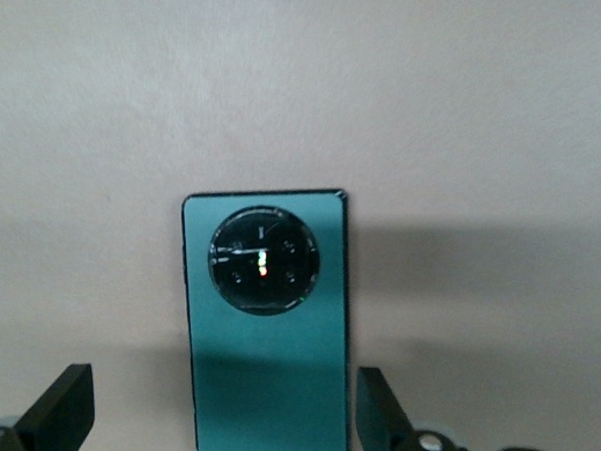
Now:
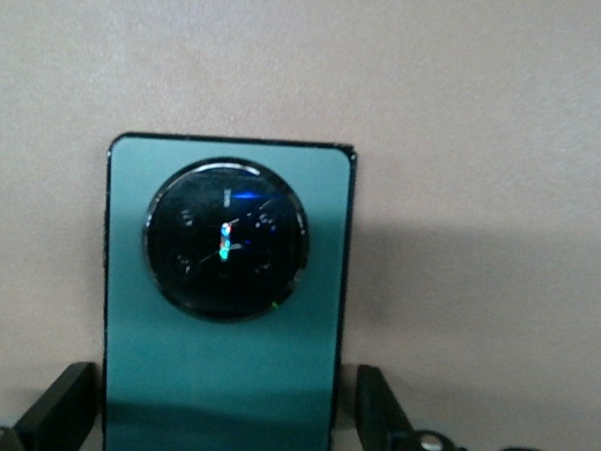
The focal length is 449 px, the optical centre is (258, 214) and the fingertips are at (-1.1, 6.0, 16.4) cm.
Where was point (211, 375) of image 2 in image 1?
[260, 351]
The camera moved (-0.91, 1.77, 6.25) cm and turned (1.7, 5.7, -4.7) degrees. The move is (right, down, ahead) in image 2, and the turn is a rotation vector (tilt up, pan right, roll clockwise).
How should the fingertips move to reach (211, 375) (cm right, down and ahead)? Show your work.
In image 1: (260, 351)
Lens distortion: small, but the shift is too small to rely on once the turn is undone
Depth ≈ 13.4 cm
Right of the camera = (x − centre x) × depth ÷ focal length = (211 − 258) × 13.4 ÷ 449 = -1.4 cm
Down from the camera = (y − centre y) × depth ÷ focal length = (375 − 214) × 13.4 ÷ 449 = 4.8 cm
From the fingertips = (right, down, depth) − fingertips = (-1.4, 4.8, 13.4) − (-1.1, 6.0, 16.4) = (-0.3, -1.2, -3.0) cm
Between the fingers? maybe
